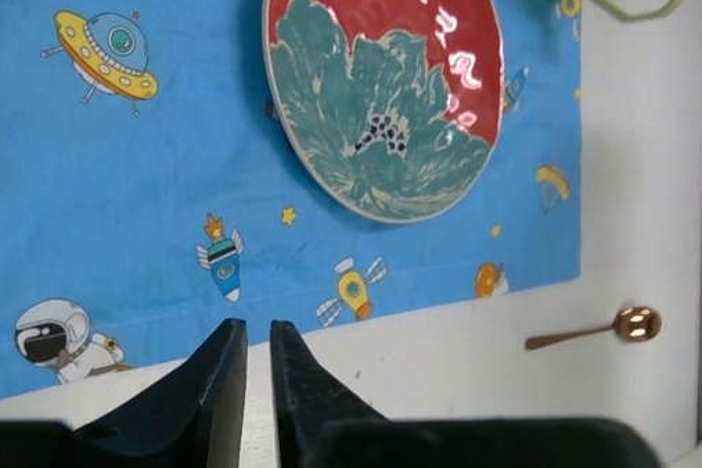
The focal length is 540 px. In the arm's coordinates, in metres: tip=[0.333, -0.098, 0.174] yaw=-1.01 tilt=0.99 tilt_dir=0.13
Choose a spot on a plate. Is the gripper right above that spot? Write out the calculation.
Plate: pixel (385, 42)
Spot straight below the gripper: (106, 297)
Error right in the image ≈ 0.187 m
Error up in the image ≈ 0.166 m
Image right, in the arm's axes = (cos(yaw), sin(yaw)) = (cos(-1.01), sin(-1.01)) = (0.532, -0.847)
Image up, in the arm's axes = (-sin(yaw), cos(yaw)) = (0.847, 0.532)
Move = error right × image right + error up × image up = 0.187 × (0.532, -0.847) + 0.166 × (0.847, 0.532) = (0.240, -0.070) m
Target = tip + move = (0.333, -0.098) + (0.240, -0.070) = (0.573, -0.168) m
Length of the move = √(0.240² + (-0.070)²) = 0.250 m
Lined up (within 0.02 m)? 0.250 ≥ 0.02, so no
